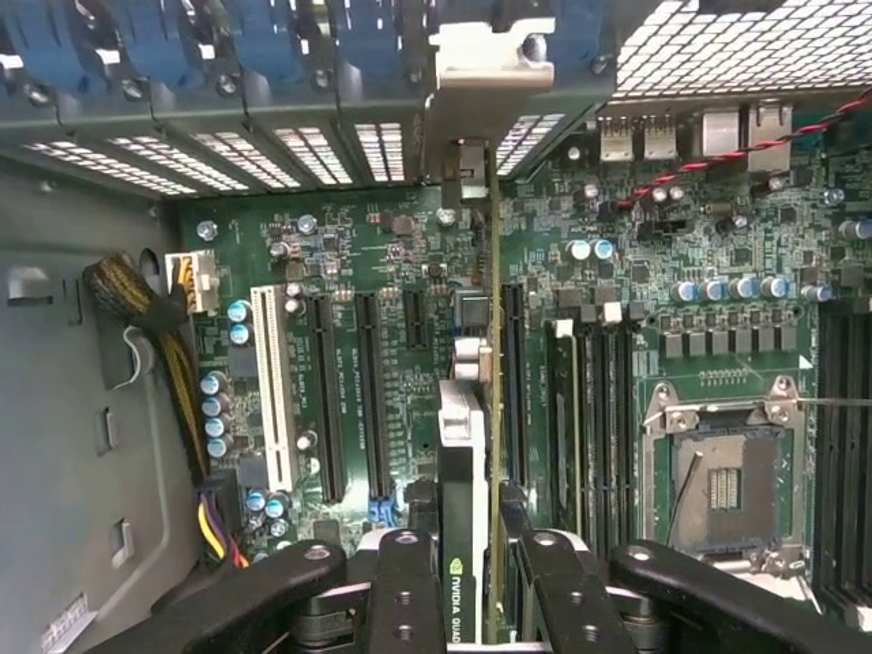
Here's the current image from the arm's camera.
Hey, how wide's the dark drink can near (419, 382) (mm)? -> no dark drink can visible
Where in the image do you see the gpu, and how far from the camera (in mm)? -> (463, 436), 130 millimetres
